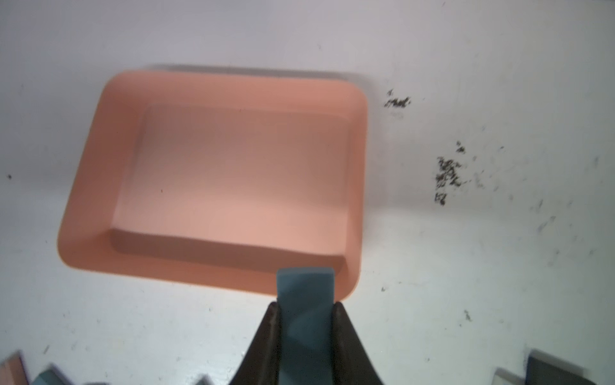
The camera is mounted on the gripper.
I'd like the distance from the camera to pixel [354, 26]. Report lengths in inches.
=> Estimated at 10.5 in.
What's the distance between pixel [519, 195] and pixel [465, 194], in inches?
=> Straight line: 2.0 in.
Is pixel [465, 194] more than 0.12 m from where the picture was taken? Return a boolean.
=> true
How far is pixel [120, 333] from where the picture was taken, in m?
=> The depth is 0.213 m.
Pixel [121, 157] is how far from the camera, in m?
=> 0.232 m.
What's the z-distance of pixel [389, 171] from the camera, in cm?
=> I'd say 22.8 cm.
